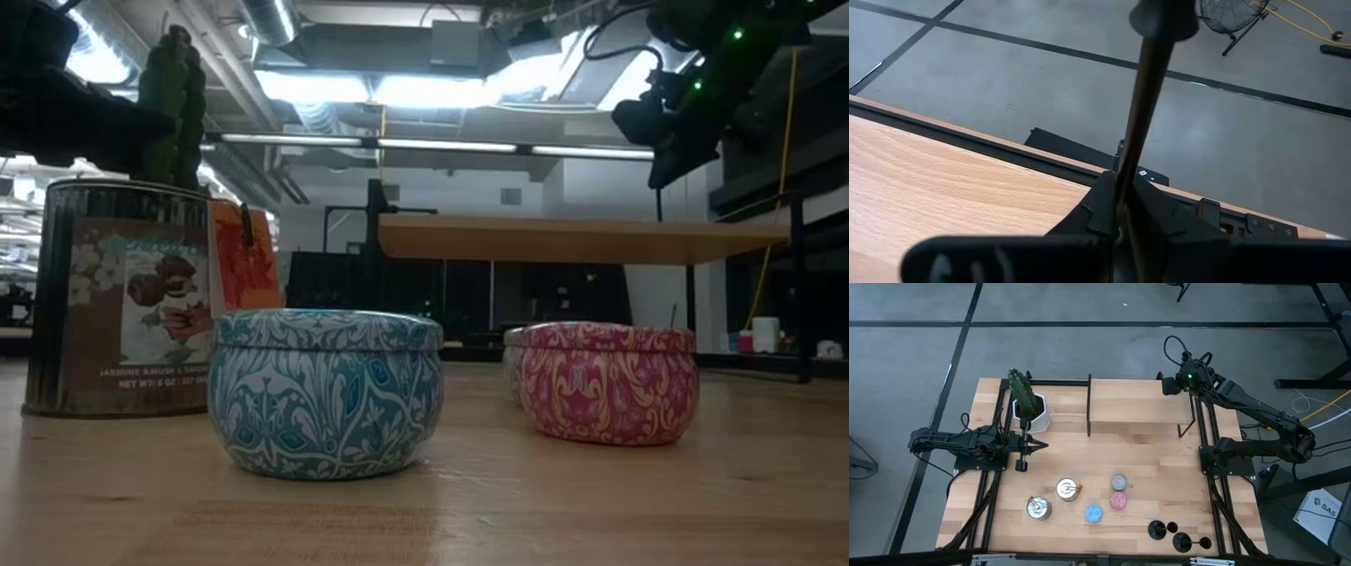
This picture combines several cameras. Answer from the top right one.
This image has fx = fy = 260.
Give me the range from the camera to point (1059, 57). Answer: I'd estimate 5.9 ft.
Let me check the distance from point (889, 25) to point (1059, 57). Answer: The distance is about 4.3 ft.
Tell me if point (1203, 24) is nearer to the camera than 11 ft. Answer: Yes
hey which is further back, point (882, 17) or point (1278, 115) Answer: The farther one is point (882, 17).
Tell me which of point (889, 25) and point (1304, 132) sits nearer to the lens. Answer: Point (1304, 132), it seems.
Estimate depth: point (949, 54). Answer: Around 5.7 ft.
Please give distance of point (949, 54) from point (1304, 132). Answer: Approximately 7.8 ft.
